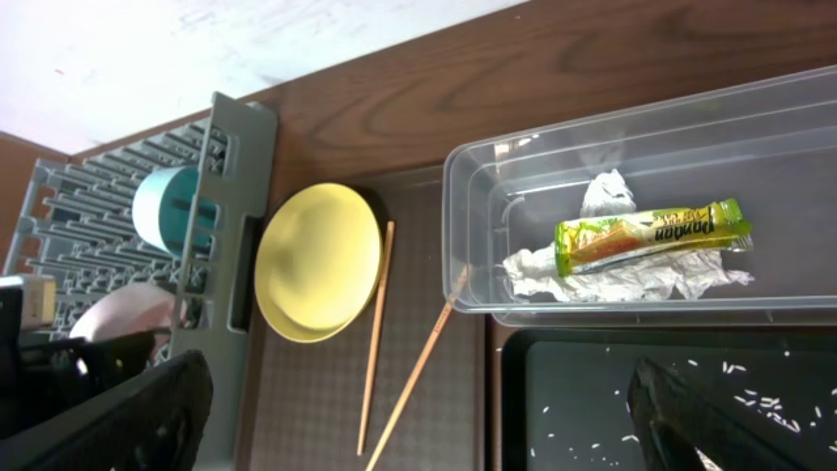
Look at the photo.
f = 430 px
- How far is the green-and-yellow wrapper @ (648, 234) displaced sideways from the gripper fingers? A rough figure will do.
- 18 centimetres right
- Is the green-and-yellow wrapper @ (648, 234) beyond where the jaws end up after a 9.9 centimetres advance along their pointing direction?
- yes
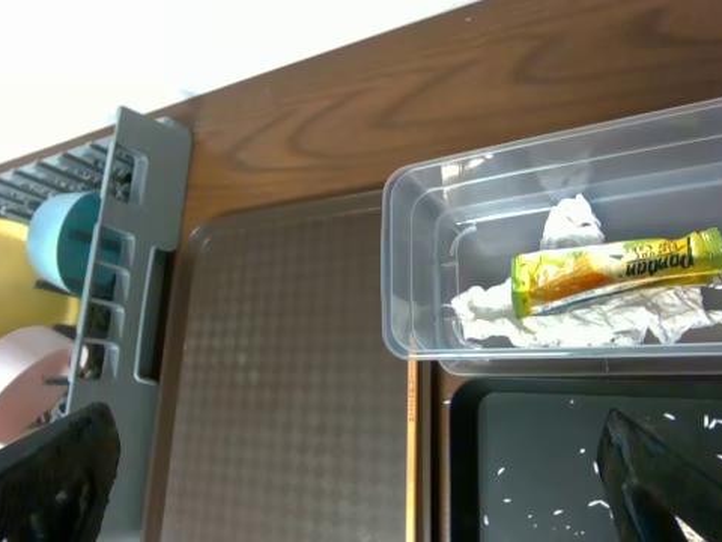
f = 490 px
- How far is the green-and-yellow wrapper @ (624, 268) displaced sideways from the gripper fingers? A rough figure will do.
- 18 centimetres right
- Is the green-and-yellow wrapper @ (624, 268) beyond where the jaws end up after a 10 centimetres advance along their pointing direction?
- yes
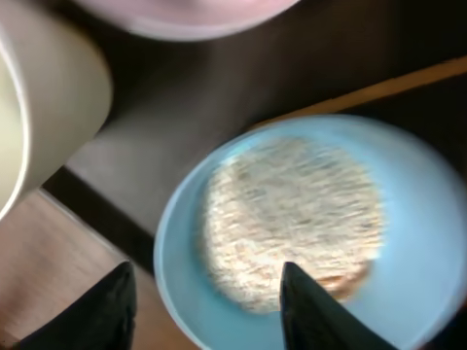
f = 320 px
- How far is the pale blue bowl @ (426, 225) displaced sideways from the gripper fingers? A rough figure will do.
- 10 centimetres right
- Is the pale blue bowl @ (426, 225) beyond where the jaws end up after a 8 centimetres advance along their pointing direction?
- no
